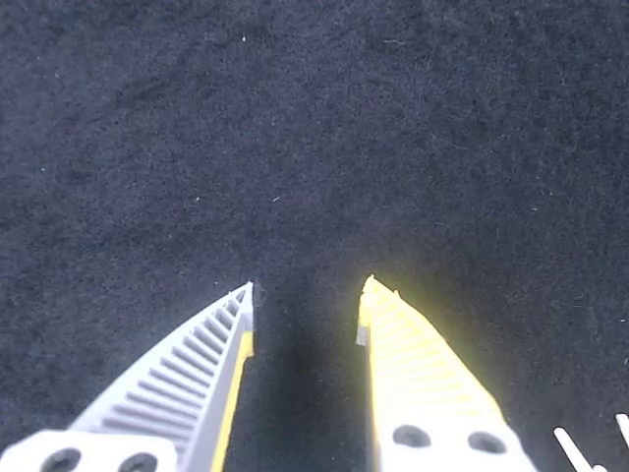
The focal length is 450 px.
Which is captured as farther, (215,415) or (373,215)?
(373,215)

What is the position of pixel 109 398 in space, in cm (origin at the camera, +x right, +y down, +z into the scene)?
(-3.6, 3.1, 8.3)

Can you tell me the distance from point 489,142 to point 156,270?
0.13 m

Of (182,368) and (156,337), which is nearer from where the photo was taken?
(182,368)

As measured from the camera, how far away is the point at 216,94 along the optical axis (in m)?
0.15

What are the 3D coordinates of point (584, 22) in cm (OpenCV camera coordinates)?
(10.9, -8.1, 17.2)

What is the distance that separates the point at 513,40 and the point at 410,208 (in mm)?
74

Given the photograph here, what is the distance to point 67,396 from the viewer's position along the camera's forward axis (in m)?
0.15

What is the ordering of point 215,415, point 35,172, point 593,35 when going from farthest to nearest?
point 593,35
point 35,172
point 215,415

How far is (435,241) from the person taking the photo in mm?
168

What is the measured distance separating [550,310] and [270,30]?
0.15m

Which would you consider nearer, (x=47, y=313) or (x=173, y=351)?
(x=173, y=351)

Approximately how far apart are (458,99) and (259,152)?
0.08 metres

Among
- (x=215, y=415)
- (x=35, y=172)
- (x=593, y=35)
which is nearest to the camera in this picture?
(x=215, y=415)

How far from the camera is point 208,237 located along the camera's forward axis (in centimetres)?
15.4

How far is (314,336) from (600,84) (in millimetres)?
148

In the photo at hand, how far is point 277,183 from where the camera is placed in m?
0.16

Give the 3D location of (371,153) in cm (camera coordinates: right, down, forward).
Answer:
(2.5, -2.8, 16.2)

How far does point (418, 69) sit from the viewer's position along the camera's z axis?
0.16 metres

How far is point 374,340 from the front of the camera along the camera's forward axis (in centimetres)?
10.7

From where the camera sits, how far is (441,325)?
0.559 ft

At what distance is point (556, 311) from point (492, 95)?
0.288 feet

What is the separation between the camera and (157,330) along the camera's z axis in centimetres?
15.2
